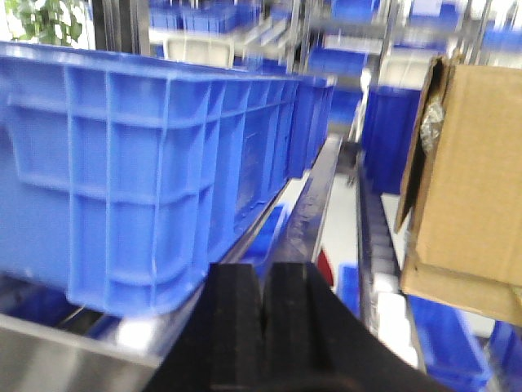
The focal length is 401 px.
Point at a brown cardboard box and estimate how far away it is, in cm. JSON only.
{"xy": [473, 172], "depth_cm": 31.2}
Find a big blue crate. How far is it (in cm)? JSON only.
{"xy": [138, 172], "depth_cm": 24.8}
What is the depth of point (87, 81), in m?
0.235
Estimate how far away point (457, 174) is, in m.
0.317
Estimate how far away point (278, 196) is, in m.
0.601
